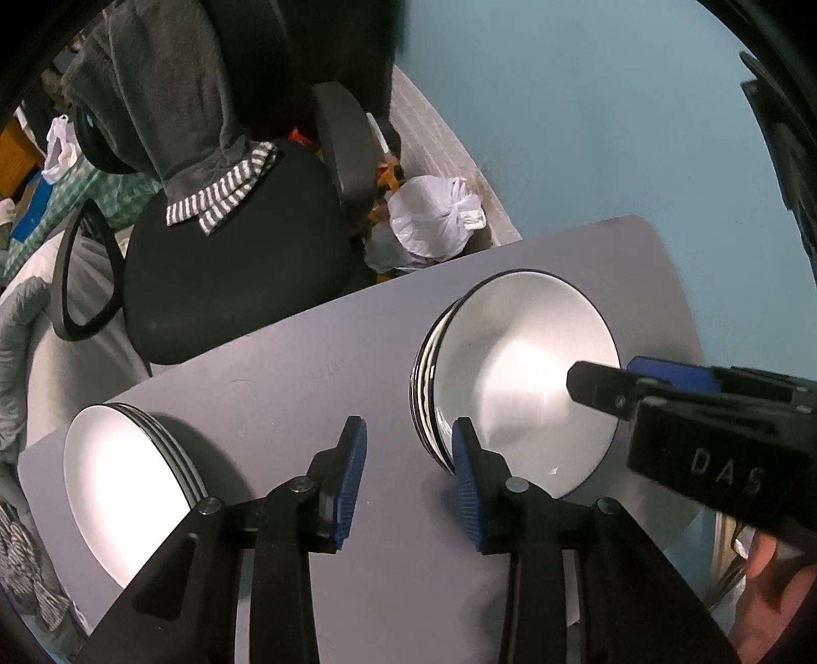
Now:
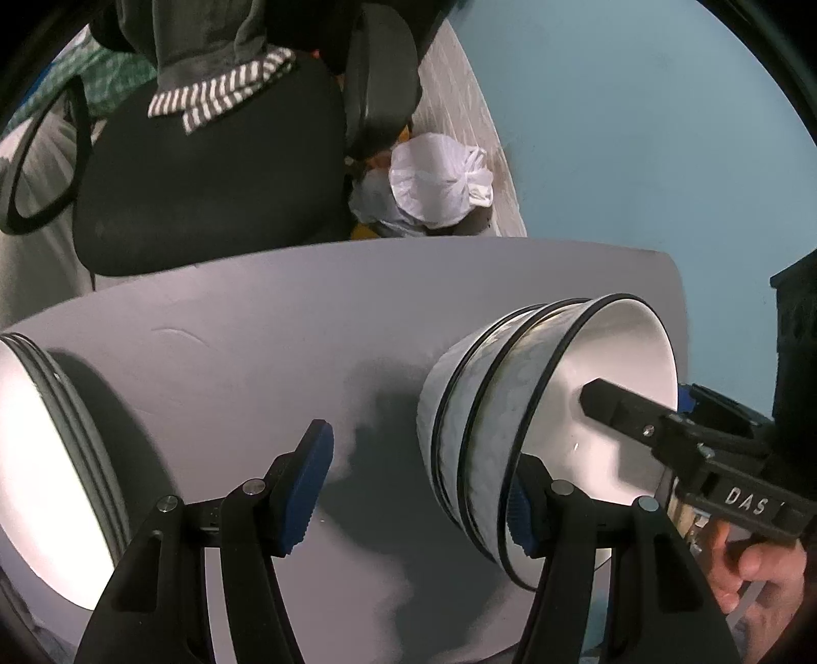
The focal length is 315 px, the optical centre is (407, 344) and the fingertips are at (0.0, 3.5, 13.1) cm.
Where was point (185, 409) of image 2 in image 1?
[256, 438]
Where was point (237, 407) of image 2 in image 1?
[293, 428]
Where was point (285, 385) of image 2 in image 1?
[323, 406]
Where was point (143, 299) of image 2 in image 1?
[212, 364]
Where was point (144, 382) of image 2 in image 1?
[222, 423]
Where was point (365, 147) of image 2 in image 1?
[353, 213]
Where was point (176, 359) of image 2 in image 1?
[244, 402]
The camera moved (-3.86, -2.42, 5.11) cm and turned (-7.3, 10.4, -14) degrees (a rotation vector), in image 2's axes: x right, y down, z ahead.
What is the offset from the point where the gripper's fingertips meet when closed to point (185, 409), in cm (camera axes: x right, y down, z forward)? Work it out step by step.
Same point in image 1: (256, 438)
Lens distortion: too large to triangulate
Depth ≈ 12.9 cm
Right of the camera ≈ -11.3 cm
Down from the camera ≈ 3.3 cm
From the fingertips = (right, down, depth) − fingertips = (-11.3, 3.3, 12.9) − (0.0, 3.5, 13.1) = (-11.3, -0.2, -0.2) cm
Between the fingers? no
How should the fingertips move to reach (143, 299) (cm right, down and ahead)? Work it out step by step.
Same point in image 1: (212, 364)
Lens distortion: too large to triangulate
Depth ≈ 12.0 cm
Right of the camera ≈ -13.8 cm
Down from the camera ≈ -2.4 cm
From the fingertips = (right, down, depth) − fingertips = (-13.8, -2.4, 12.0) − (0.0, 3.5, 13.1) = (-13.8, -5.9, -1.1) cm
Between the fingers? no
